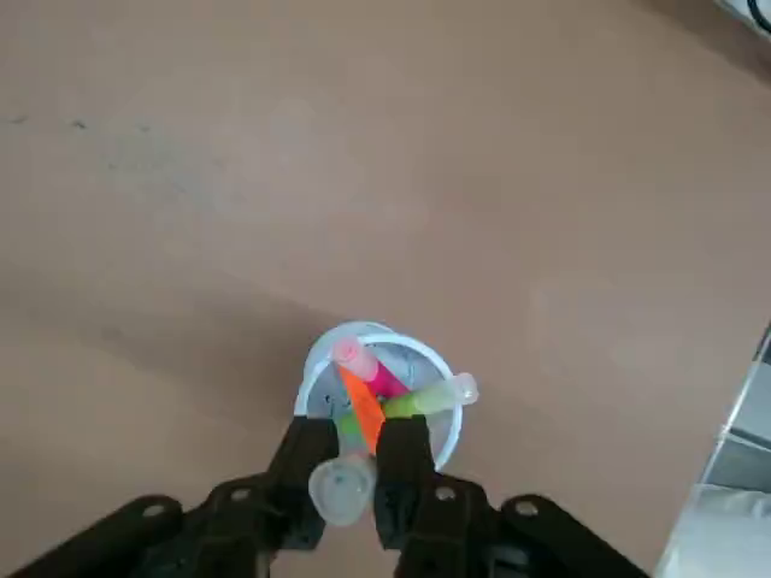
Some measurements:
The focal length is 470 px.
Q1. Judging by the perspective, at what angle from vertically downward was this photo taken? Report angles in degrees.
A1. 10

